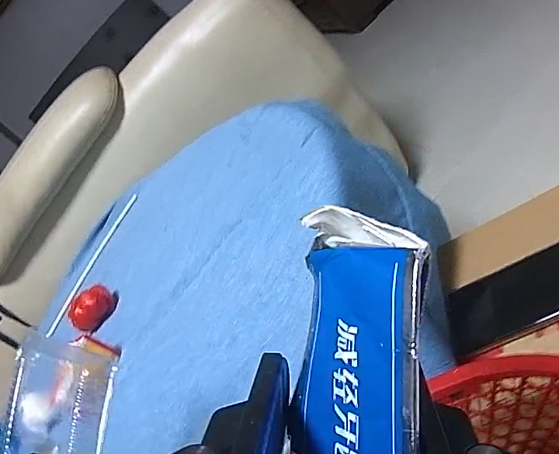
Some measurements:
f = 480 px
the spot at (x=516, y=327) camera range	35.6cm
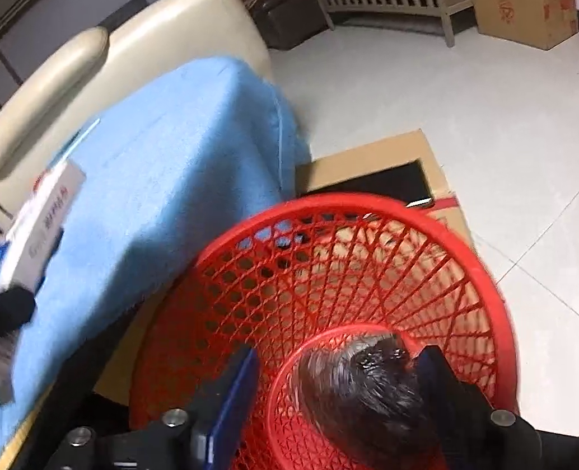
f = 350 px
the spot at (x=531, y=416) camera range	46.3cm
